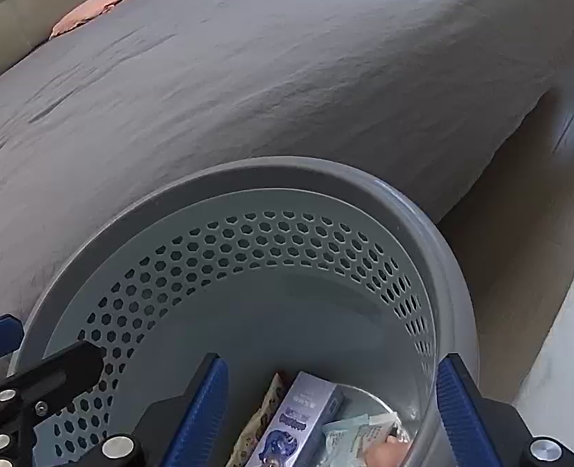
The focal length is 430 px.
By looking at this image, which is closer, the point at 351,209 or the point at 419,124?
the point at 351,209

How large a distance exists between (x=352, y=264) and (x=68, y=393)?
0.645 feet

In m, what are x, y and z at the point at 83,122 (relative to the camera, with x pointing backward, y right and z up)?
(-0.432, -0.230, 0.126)

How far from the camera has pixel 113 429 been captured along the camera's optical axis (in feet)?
0.89

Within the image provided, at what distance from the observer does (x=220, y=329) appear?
14.12 inches

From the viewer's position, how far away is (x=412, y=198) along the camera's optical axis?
480 mm

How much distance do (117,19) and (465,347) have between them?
128.2 centimetres

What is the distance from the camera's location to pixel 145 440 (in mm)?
81

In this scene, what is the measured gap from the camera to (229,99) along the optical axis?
35.4 centimetres

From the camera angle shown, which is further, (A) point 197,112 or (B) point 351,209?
(A) point 197,112

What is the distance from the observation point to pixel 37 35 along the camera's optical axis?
166.5 cm

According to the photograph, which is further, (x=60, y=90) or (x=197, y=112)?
(x=60, y=90)

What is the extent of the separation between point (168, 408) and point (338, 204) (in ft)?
0.58

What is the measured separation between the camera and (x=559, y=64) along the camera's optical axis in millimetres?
650

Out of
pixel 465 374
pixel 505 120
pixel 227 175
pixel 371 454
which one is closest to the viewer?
pixel 465 374

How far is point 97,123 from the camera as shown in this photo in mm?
411

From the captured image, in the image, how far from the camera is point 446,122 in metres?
0.47

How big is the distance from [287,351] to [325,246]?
5.91 inches

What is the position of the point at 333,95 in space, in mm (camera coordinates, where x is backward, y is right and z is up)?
(-367, 40, 124)

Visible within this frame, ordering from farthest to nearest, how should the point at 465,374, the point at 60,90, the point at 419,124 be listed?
the point at 60,90
the point at 419,124
the point at 465,374

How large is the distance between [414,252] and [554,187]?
0.82 meters

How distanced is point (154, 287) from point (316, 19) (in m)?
0.33

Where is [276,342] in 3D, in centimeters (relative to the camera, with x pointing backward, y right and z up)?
(-38.6, -1.0, -10.0)
